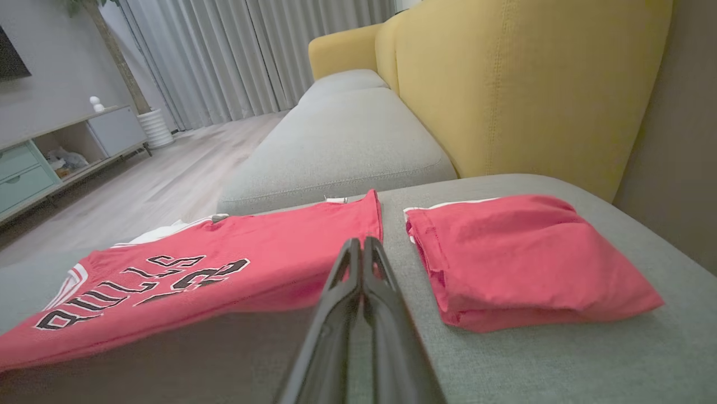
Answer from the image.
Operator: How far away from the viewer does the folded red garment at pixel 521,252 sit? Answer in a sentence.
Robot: The folded red garment at pixel 521,252 sits 8.4 in from the camera.
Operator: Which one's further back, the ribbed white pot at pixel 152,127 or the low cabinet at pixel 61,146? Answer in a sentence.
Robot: Between the ribbed white pot at pixel 152,127 and the low cabinet at pixel 61,146, the more distant from the lens is the ribbed white pot.
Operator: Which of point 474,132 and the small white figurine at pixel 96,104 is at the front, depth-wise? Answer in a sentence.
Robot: Weighing point 474,132 against the small white figurine at pixel 96,104 for camera distance, the nearer is point 474,132.
